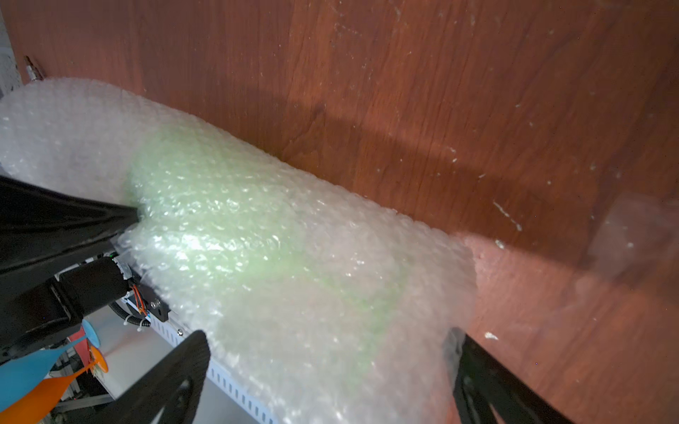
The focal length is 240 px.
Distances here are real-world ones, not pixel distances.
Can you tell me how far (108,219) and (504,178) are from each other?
0.699 ft

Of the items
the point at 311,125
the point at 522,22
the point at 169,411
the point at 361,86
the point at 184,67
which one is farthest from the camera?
the point at 184,67

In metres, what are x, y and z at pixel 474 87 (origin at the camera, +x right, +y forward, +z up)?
(0.068, 0.112, 0.053)

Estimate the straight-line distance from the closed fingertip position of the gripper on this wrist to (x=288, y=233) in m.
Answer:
0.056

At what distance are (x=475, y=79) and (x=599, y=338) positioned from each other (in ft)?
0.441

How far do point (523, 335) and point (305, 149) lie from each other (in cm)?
16.6

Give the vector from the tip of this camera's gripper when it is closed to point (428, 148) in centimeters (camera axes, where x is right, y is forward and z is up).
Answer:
(5.3, 3.2, 8.1)

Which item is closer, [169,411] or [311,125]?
[169,411]

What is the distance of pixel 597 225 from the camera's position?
0.106 meters

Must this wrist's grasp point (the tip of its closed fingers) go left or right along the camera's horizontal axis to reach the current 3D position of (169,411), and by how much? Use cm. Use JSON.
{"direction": "left", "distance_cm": 5.4}

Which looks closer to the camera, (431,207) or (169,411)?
(169,411)

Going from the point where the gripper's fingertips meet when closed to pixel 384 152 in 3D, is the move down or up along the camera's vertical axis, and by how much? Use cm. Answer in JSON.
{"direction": "up", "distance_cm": 8.2}

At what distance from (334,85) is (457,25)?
6.5 cm

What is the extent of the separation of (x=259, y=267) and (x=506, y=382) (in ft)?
0.338

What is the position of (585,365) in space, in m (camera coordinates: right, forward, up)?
(0.134, 0.124, -0.077)

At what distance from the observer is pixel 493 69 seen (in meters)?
0.107

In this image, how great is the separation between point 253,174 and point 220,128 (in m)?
0.071

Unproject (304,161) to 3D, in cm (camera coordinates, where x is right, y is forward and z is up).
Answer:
(-1.7, 16.3, 3.0)

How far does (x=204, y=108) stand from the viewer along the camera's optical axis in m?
0.190

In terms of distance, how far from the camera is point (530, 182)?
0.369 feet

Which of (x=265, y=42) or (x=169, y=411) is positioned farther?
(x=265, y=42)

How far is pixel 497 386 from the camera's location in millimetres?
67

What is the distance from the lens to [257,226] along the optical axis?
0.129 metres

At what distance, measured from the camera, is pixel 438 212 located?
0.442 feet

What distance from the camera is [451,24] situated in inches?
4.28

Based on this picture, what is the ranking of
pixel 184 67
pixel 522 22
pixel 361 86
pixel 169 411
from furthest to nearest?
pixel 184 67 > pixel 361 86 > pixel 522 22 > pixel 169 411

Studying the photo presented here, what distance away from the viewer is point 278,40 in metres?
0.147
